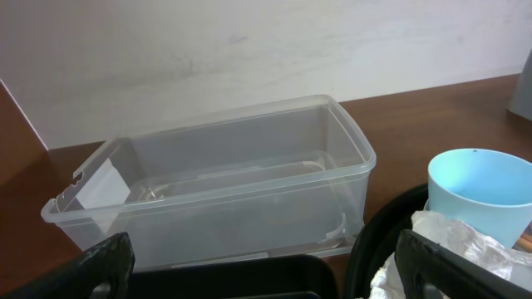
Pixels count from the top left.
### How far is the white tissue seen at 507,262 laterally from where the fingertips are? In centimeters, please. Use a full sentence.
For the fingers to line up with the white tissue seen at 507,262, the hand should shift 15.4 centimeters to the right.

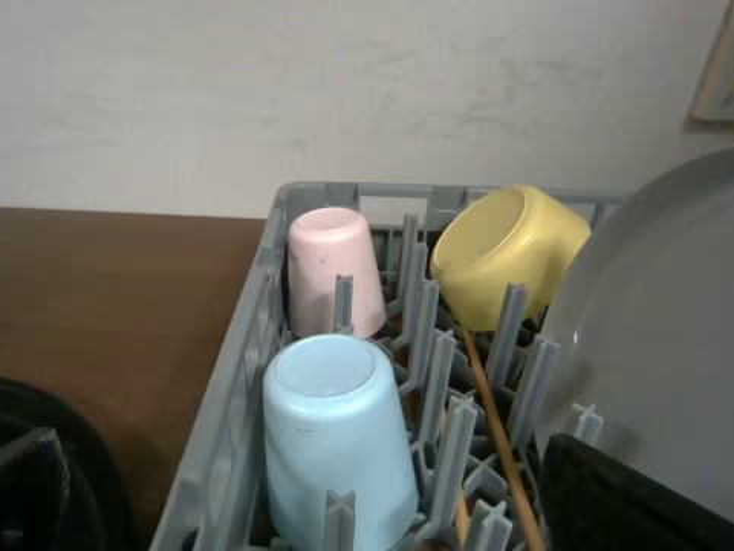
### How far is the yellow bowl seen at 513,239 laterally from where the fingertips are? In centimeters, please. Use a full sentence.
For the fingers to line up with the yellow bowl seen at 513,239, the hand should shift 14.1 centimeters to the right.

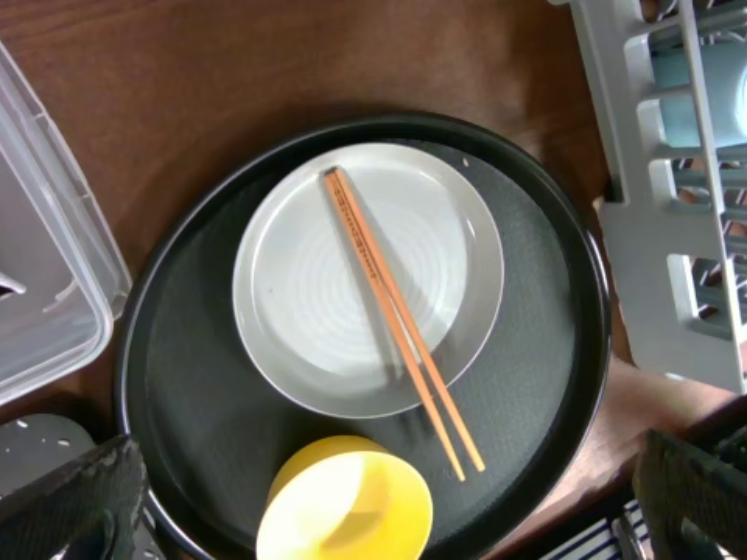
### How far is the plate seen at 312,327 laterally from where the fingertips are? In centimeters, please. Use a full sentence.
For the fingers to line up with the plate seen at 312,327, the hand should shift 5.7 centimeters to the left.

